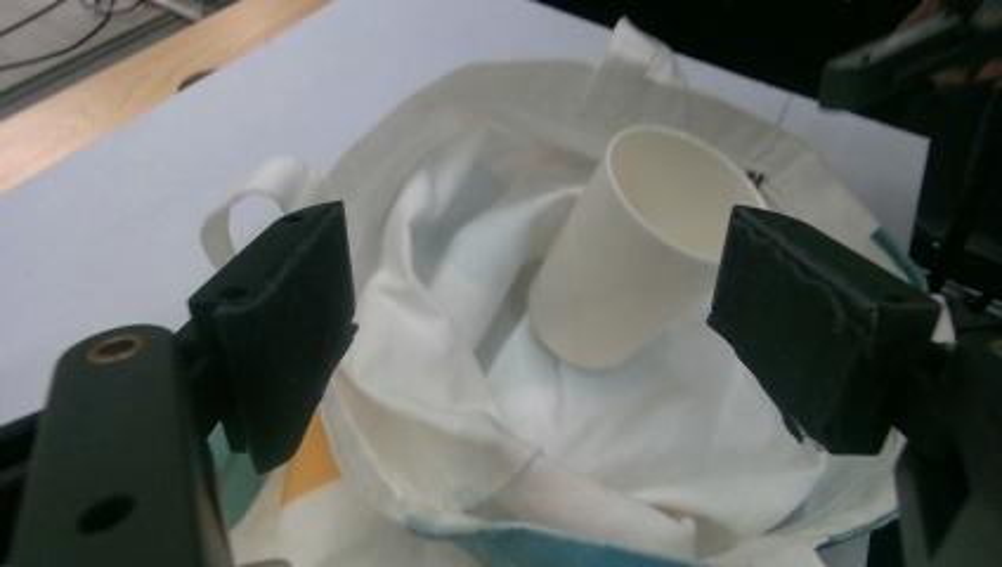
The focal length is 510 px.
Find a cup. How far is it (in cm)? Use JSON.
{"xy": [627, 270], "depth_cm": 20.3}
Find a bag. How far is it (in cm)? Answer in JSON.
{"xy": [528, 461], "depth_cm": 17.0}
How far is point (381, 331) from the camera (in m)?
0.20
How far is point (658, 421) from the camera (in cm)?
25.4
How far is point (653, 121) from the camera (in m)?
0.27
